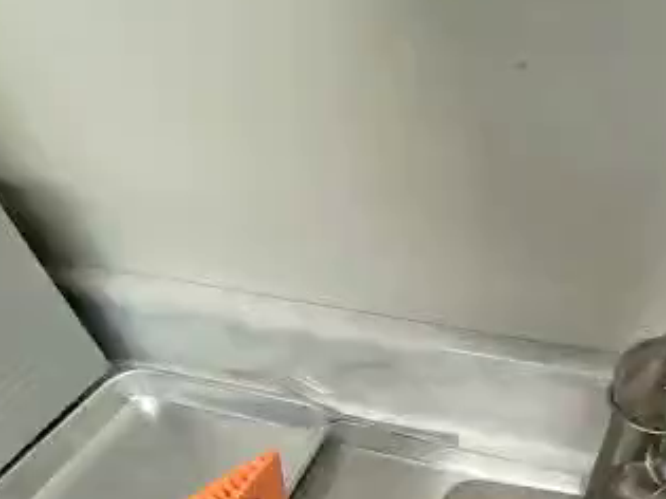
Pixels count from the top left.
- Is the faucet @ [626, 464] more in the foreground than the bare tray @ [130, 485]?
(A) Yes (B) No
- A
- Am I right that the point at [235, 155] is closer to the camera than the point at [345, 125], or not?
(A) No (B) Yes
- A
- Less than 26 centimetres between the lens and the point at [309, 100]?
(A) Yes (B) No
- B
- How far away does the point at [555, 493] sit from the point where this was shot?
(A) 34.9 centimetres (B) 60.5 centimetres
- A
